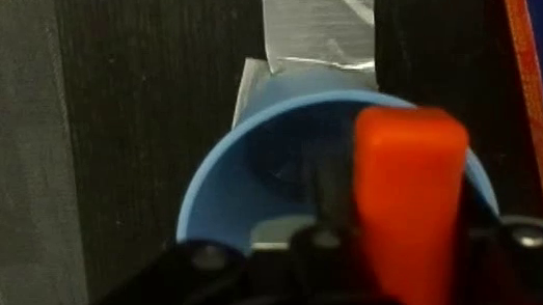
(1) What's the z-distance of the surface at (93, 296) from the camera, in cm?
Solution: 36.2
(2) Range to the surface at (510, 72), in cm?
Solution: 32.9
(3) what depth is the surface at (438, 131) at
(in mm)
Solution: 142
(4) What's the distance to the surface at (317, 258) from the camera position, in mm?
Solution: 127
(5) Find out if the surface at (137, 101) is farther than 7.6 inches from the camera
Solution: Yes
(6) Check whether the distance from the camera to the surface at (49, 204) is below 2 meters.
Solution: Yes
